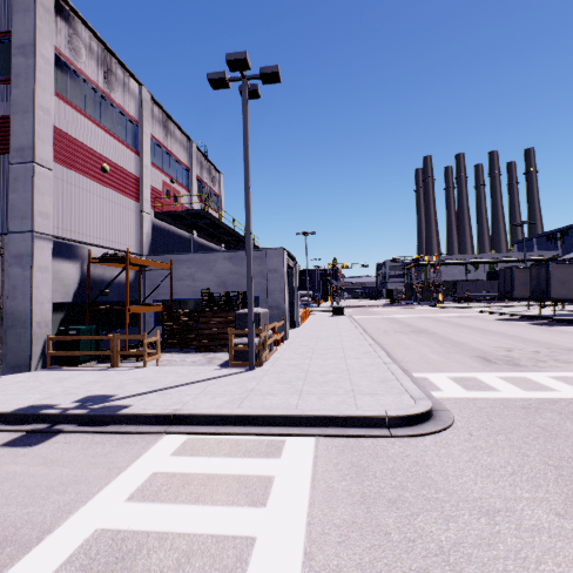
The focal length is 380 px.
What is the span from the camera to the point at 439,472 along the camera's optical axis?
5.56 metres

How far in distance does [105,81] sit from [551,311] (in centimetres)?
4227

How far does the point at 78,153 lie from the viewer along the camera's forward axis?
15.9m

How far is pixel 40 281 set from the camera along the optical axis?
44.1 feet

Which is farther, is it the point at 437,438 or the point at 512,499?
the point at 437,438

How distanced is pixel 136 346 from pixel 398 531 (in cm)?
1624

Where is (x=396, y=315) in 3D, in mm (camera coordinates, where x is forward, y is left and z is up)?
(44409, -12797, -3284)

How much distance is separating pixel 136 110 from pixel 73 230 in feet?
31.2

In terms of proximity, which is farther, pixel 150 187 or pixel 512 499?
pixel 150 187

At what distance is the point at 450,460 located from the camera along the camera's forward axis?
593cm

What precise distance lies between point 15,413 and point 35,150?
978 cm

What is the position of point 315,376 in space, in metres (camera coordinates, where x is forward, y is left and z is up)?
(11.00, -0.82, -2.58)

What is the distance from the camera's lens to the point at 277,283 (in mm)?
20145

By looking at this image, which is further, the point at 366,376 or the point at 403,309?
the point at 403,309

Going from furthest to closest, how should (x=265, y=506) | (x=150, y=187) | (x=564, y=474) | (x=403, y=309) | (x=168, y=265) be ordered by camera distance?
1. (x=403, y=309)
2. (x=150, y=187)
3. (x=168, y=265)
4. (x=564, y=474)
5. (x=265, y=506)

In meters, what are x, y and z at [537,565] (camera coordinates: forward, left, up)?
(3.69, -2.35, -2.61)

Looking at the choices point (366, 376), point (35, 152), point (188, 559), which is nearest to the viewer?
point (188, 559)

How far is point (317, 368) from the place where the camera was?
1223 centimetres

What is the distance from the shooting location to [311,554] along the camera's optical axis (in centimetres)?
390

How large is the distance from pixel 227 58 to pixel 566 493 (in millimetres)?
12776

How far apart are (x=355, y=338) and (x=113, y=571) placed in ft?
56.0

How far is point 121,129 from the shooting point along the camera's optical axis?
19.6m

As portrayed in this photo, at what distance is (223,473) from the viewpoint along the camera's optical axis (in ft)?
18.6
